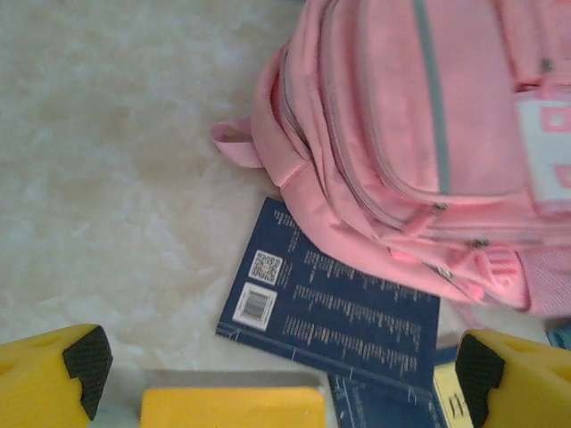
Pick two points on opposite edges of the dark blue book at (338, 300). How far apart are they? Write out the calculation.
Actual size ≈ 18.3 cm
Edge pixels: (240, 264), (436, 336)
Apparent size = √((436 - 240)² + (336 - 264)²) = 209 px
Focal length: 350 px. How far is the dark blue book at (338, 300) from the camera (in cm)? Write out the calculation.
Depth = focal length × actual size / apparent size = 350 × 18.3 / 209 = 30.6 cm
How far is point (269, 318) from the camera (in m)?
0.30
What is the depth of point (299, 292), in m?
0.31
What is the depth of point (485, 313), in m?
0.33
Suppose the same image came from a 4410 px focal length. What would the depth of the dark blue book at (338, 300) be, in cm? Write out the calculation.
Depth = focal length × actual size / apparent size = 4410 × 18.3 / 209 = 386.1 cm
